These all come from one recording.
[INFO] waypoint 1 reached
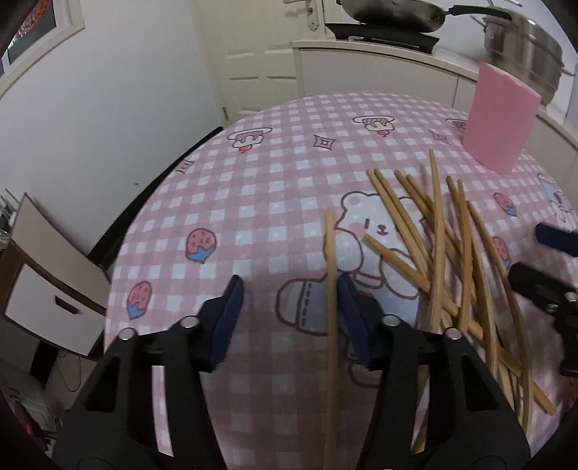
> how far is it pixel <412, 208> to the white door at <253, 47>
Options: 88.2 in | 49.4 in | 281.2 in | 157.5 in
49.4 in
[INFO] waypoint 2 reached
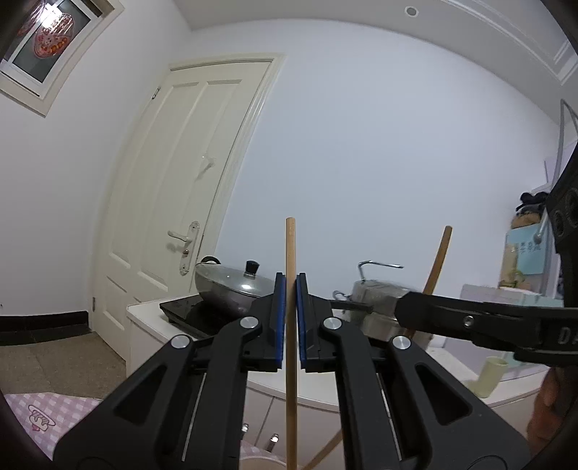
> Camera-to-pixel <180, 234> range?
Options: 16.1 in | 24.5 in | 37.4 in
37.4 in
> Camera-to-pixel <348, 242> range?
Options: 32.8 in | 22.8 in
32.8 in
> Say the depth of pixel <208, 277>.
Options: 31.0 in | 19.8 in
19.8 in
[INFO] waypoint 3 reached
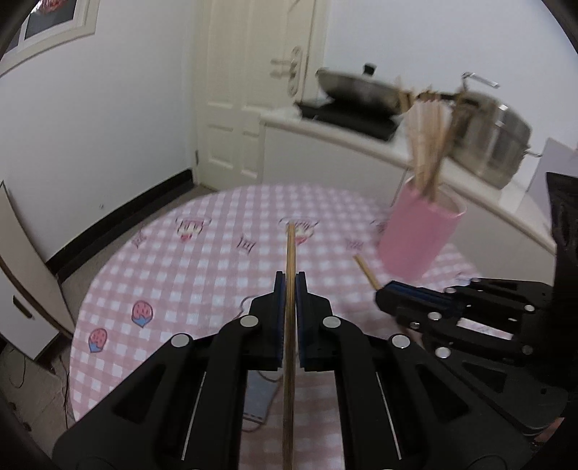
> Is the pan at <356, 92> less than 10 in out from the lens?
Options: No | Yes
No
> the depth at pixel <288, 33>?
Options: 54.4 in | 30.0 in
30.0 in
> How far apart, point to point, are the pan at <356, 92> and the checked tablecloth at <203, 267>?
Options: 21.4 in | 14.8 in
21.4 in
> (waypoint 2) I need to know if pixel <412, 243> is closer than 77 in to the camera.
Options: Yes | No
Yes
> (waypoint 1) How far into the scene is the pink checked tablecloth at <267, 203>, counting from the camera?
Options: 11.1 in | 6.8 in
6.8 in
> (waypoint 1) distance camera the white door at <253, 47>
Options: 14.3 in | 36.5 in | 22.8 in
36.5 in
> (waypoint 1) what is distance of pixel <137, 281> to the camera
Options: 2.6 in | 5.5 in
5.5 in
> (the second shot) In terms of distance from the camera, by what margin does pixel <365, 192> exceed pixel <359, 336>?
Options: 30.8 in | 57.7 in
30.8 in
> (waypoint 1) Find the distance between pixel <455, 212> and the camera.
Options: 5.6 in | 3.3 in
5.6 in
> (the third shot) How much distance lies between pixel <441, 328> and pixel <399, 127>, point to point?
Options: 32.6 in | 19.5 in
32.6 in
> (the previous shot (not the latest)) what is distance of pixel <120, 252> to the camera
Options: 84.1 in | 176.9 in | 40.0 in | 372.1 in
40.0 in
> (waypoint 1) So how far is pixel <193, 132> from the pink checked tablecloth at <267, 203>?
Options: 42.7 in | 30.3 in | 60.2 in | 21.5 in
60.2 in
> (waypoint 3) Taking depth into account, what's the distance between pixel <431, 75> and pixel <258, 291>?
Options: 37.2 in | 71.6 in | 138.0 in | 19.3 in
37.2 in
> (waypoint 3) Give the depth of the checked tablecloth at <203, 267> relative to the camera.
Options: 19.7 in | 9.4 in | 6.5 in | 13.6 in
9.4 in
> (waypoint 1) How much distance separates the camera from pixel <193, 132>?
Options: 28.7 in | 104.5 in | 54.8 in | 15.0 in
54.8 in
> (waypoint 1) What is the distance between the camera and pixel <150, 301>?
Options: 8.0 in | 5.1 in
5.1 in
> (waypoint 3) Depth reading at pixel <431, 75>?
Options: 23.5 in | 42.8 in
23.5 in
